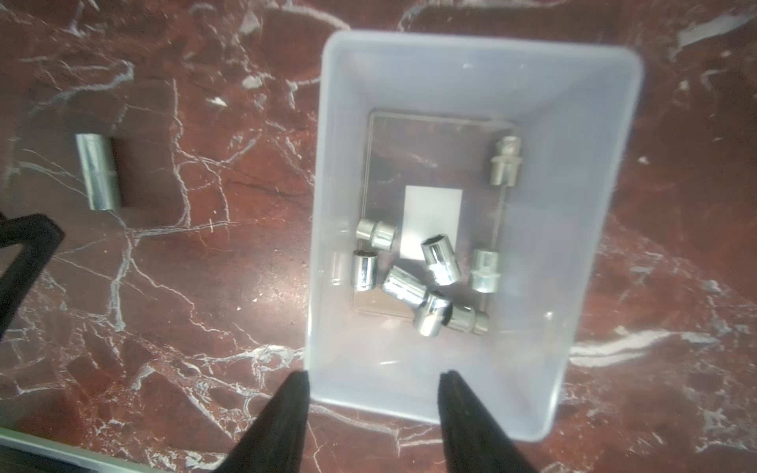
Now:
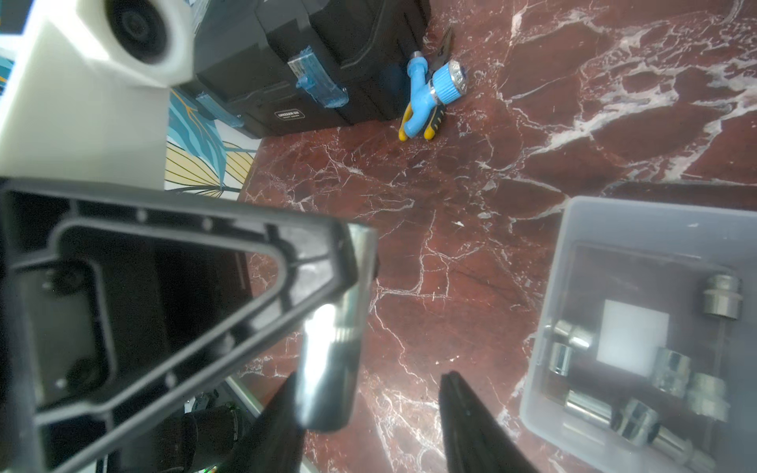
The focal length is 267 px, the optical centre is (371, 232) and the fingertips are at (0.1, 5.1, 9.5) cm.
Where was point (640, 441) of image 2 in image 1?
[435, 330]
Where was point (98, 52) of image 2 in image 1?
out of view
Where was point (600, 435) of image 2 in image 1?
[403, 343]
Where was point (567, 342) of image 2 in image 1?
[370, 247]
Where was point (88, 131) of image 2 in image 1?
out of view
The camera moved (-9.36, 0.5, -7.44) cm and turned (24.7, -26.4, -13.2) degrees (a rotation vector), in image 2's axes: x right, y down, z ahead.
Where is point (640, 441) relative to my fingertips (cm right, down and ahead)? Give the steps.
Same point in image 1: (435, 330)
Lens distortion: small
Corrected for the turn = (435, 330) rotated by (-24.7, 26.4, 13.2) degrees = (595, 611)
Disparity in y = 611 - 441 = 170 px
Pixels from centre = 611 - 232 = 379 px
Depth = (focal length * move down - pixels from centre * move ahead) / disparity = (267 * 0.5 - 379 * (-7.44)) / 170 = (133.5 - (-2819.76)) / 170 = 2953.26 / 170 = 17.4 cm
Right of the camera: about 17.6 cm
Down from the camera: about 12.7 cm
Offset = (right, down, depth) - fingertips = (17.6, 12.7, 17.4) - (0.1, 5.1, 9.5) = (17.5, 7.6, 7.9) cm
Would closing now pinch that exact spot? no
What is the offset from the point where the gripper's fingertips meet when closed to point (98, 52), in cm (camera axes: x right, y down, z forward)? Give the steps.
Same point in image 1: out of view, so can't triangulate
Estimated depth: about 8.3 cm
Right of the camera: about -8.6 cm
Down from the camera: about -5.3 cm
Offset = (right, down, depth) - fingertips = (-8.6, -5.3, 8.3) - (0.1, 5.1, 9.5) = (-8.7, -10.4, -1.2) cm
Would closing now pinch that exact spot? no
